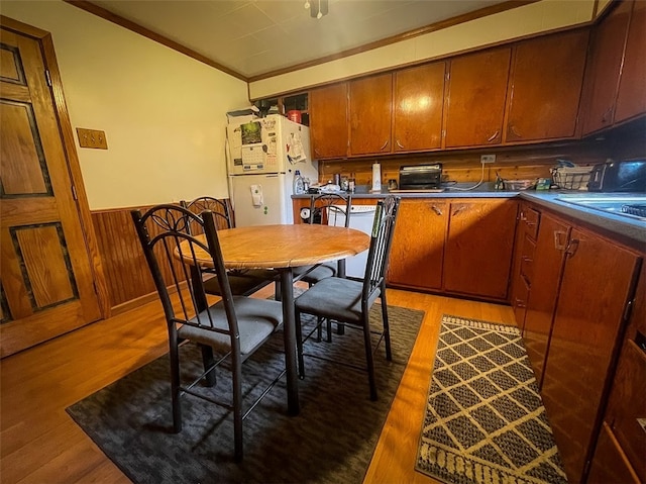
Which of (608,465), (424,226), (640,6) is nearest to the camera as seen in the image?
(608,465)

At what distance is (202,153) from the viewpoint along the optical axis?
2885mm

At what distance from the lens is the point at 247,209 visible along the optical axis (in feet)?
10.2

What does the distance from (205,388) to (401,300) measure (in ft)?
5.45

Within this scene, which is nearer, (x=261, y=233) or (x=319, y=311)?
(x=319, y=311)

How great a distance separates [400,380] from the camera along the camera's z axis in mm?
1445

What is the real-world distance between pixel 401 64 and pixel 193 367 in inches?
118

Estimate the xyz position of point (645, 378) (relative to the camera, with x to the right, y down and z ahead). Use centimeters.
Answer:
(69, 29, 58)

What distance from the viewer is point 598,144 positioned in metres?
2.26

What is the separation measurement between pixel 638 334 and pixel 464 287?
179 centimetres

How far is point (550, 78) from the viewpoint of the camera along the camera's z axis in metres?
2.15

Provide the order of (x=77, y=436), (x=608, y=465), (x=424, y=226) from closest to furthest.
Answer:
(x=608, y=465)
(x=77, y=436)
(x=424, y=226)

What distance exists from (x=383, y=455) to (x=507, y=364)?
37.1 inches

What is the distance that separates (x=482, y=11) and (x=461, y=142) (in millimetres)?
998

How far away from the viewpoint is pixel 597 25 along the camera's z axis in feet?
6.44

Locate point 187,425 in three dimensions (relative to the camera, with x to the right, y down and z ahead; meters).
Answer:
(-0.60, 0.81, 1.21)

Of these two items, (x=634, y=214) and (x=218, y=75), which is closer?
(x=634, y=214)

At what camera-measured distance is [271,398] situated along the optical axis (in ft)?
4.42

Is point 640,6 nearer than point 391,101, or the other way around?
point 640,6

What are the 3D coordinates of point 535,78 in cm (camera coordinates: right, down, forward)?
(170, -131, 219)

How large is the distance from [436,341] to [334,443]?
99 cm

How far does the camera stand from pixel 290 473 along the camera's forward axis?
997 millimetres

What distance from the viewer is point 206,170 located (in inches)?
116
